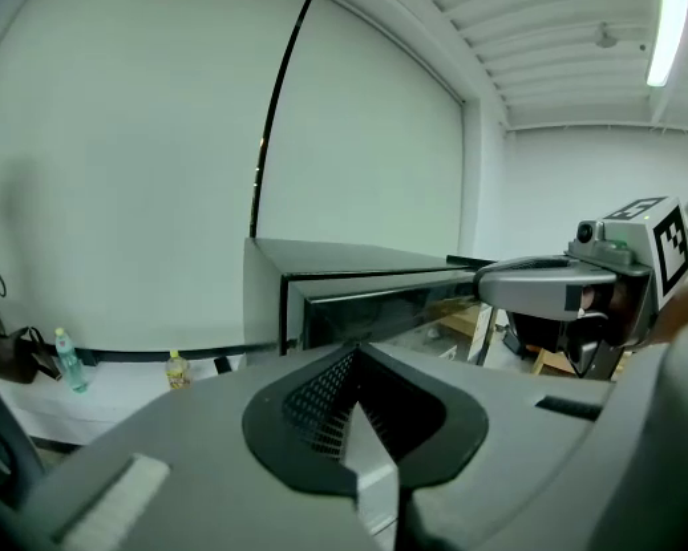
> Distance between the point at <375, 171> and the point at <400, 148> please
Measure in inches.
About 11.7 in, straight-line.
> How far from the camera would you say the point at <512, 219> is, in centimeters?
It's roughly 193.1 cm from the lens.
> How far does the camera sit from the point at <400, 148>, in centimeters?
Estimated at 111.7 cm.
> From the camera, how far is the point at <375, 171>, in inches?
About 41.9 in from the camera.
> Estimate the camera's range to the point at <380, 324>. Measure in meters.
Somewhere near 0.132 m.
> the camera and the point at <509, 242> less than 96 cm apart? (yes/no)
no
